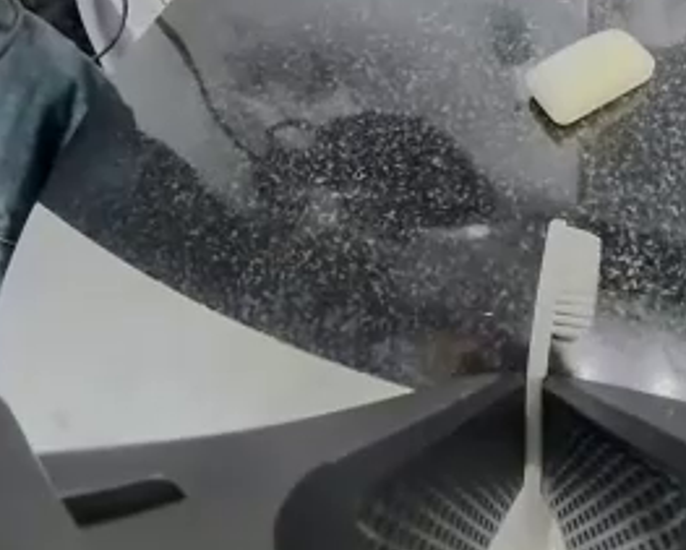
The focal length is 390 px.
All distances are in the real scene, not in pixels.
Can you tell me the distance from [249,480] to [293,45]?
0.772ft

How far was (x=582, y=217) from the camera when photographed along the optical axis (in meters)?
0.127

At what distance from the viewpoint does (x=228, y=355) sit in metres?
0.187

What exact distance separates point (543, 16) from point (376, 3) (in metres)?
0.107

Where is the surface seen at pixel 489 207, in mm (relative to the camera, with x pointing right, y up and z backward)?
(55, 25, -146)

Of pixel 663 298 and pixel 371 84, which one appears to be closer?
pixel 663 298

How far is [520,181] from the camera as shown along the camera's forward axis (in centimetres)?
14.2

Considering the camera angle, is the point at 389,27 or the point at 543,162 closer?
the point at 543,162

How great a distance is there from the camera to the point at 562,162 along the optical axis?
0.444ft

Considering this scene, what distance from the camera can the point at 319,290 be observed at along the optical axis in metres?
0.173

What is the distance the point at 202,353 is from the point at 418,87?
0.519 feet

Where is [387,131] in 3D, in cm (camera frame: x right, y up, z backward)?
(1.7, 6.6, -17.9)

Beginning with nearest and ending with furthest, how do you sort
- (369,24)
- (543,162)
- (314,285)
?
(543,162), (314,285), (369,24)

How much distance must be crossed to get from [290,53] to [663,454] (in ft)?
0.845

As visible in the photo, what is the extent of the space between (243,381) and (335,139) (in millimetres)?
114

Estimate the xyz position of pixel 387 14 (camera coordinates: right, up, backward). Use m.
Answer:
(0.014, 0.151, -0.205)

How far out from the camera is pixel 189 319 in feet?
0.666

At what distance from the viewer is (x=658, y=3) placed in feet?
0.411

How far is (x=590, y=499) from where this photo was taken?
8.4cm

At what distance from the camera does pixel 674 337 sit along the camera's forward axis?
10.3cm

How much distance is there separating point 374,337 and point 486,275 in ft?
0.159

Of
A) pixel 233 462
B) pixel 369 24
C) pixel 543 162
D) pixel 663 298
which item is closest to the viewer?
pixel 233 462

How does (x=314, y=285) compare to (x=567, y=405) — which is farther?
(x=314, y=285)
